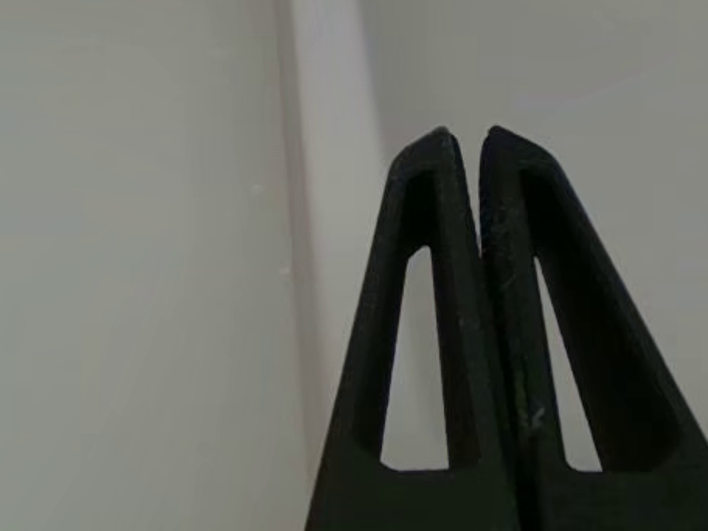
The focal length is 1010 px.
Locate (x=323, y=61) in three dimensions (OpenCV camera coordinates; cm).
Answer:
(-0.6, -4.1, 20.0)

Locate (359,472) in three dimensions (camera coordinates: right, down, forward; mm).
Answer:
(1, 17, 84)

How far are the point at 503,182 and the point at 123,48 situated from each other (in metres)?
0.21

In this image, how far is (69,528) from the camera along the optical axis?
0.692 ft

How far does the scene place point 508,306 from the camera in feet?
0.34

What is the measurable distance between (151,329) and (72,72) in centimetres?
10.1

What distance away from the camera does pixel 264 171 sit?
272mm

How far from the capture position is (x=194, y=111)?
0.943 ft

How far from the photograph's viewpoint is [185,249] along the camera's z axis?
256mm

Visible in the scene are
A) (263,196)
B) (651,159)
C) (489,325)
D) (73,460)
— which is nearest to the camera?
(489,325)

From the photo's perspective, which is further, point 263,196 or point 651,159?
point 651,159

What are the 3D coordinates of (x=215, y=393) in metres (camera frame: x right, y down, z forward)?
(-0.031, 0.029, 0.230)

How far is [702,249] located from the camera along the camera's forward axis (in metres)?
0.31

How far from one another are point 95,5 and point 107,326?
0.418 ft

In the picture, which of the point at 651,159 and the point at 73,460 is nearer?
the point at 73,460

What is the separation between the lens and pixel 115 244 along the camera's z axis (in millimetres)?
257

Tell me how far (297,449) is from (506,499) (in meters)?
0.14

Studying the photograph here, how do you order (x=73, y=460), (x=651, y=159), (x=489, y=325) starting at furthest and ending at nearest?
(x=651, y=159)
(x=73, y=460)
(x=489, y=325)

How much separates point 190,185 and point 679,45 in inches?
8.05

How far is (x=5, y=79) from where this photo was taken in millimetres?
300

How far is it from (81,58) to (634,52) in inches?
7.78

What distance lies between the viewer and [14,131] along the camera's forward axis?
285mm
